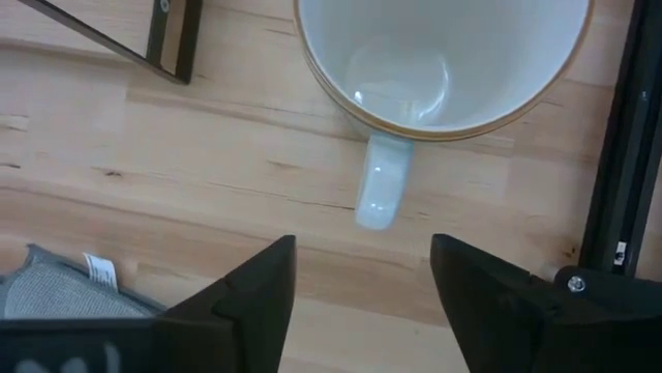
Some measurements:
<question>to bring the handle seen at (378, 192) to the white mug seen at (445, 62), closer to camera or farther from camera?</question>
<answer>farther</answer>
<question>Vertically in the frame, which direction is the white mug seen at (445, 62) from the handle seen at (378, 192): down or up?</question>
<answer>up</answer>
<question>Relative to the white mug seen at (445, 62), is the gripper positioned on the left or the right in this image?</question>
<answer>left</answer>
